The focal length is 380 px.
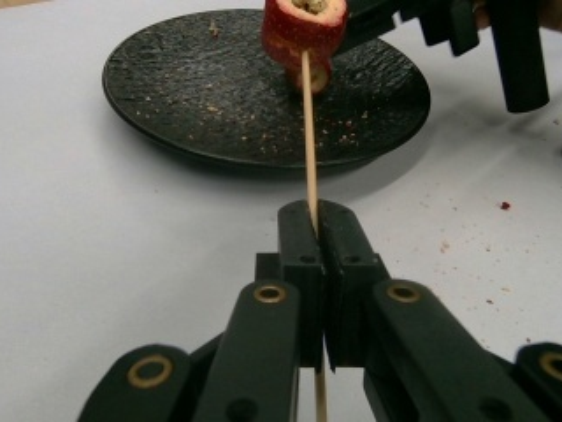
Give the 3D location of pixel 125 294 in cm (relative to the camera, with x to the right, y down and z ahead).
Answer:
(-6.2, 3.3, 15.1)

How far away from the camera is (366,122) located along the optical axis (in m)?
0.230

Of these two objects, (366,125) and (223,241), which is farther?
(366,125)

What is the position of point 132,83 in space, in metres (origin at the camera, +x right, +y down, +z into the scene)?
(-0.089, -0.076, 0.225)

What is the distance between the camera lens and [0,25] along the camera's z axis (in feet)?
1.039

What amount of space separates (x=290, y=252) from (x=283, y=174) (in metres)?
0.131

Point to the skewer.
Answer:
[308,132]

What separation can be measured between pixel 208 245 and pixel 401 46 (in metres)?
0.285

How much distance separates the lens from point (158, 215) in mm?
181

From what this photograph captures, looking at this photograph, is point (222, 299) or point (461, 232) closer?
point (222, 299)

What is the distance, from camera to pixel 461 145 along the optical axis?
0.812 feet

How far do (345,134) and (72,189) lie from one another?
14.8cm

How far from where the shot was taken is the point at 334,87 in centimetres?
26.7

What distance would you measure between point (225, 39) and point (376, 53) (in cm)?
11.6

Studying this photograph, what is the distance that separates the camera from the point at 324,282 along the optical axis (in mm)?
81

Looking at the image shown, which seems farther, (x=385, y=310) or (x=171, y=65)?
(x=171, y=65)

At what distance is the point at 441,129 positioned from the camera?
0.259 metres

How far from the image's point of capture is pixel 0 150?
0.205 metres
